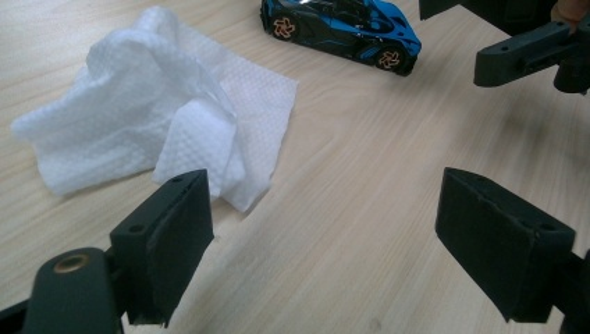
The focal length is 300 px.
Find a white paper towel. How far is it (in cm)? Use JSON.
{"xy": [170, 107], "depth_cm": 14.6}
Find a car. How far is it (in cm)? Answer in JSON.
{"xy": [359, 29], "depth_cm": 23.6}
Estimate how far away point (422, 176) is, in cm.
20.1
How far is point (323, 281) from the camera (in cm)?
14.6
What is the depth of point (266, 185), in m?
0.17
